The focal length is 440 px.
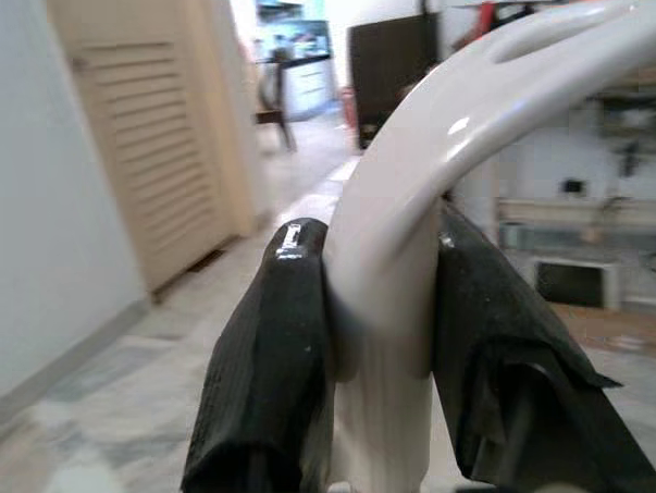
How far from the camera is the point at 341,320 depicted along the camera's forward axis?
0.071 metres

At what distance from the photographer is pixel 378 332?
0.232 ft

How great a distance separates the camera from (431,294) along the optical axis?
0.070 m

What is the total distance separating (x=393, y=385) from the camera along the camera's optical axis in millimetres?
79

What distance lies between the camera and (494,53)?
6.7 centimetres

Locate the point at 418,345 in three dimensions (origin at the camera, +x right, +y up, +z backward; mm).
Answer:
(15, -17, -75)

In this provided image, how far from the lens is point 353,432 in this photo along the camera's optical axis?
0.290 ft

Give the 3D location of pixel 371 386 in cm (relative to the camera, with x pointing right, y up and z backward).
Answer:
(0.8, -2.5, -7.9)

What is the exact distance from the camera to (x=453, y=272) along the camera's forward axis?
7.0cm

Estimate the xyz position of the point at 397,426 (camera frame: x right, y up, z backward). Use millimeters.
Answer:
(14, -35, -86)

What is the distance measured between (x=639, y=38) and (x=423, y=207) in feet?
0.146

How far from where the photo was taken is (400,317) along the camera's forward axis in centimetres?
6.9

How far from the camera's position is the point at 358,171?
69 millimetres
